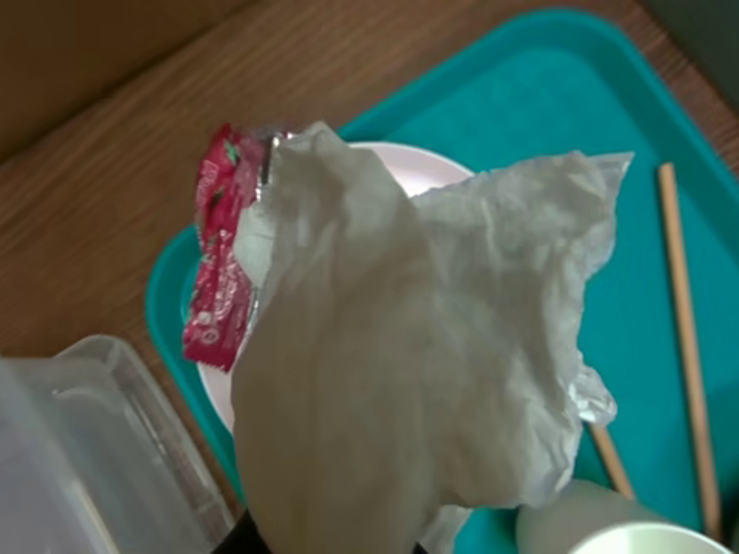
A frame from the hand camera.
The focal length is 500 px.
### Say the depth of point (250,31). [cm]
About 29.8 centimeters.

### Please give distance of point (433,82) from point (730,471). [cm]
Around 25.3 centimeters, point to point.

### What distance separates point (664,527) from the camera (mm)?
188 millimeters from the camera.

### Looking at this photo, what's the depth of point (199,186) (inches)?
Estimated at 10.3 inches.

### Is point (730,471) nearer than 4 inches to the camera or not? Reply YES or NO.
NO

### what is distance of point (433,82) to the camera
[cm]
That's 27.8 centimeters.

